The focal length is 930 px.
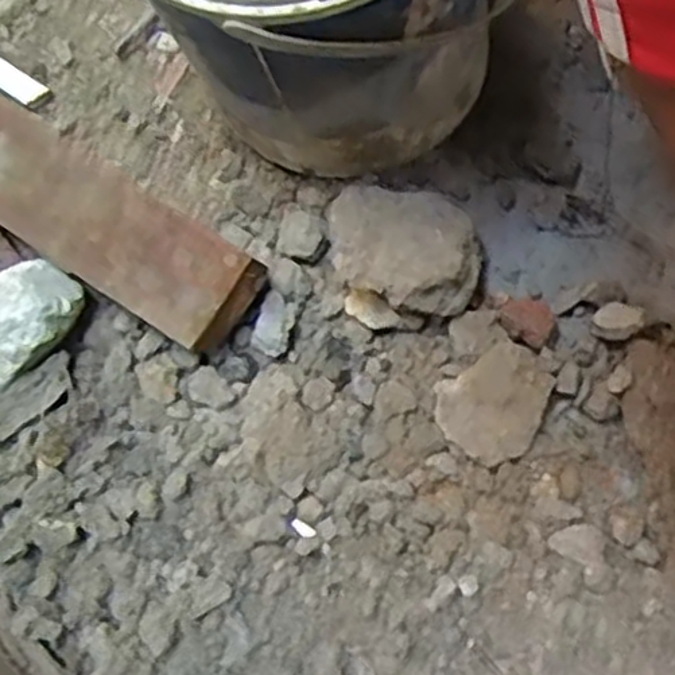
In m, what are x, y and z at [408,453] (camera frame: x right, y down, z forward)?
(0.039, 0.062, 0.505)

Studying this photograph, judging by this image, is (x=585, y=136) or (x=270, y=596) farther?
(x=585, y=136)

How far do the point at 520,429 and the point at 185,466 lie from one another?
17.8 cm

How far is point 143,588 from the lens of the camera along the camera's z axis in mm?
499

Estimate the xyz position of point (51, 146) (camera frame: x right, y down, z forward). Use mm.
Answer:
(-152, -103, 511)

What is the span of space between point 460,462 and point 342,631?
0.10 metres

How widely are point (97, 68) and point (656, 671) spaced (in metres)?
0.47

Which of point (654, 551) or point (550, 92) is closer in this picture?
point (654, 551)

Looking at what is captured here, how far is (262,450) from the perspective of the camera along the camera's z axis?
1.658 feet

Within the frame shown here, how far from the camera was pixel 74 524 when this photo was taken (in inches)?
19.58

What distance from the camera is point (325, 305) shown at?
0.54 m

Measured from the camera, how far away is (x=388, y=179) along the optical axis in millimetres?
537

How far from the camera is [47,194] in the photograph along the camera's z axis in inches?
19.85

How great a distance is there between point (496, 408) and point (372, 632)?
0.429ft

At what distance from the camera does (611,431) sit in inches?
19.72

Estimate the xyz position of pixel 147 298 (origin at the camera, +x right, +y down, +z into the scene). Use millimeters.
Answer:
(-97, -21, 493)

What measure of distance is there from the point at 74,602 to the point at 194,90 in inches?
11.63

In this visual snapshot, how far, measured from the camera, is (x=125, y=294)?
19.63 inches

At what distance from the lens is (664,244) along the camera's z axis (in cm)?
52.6

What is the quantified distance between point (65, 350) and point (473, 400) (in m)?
0.22
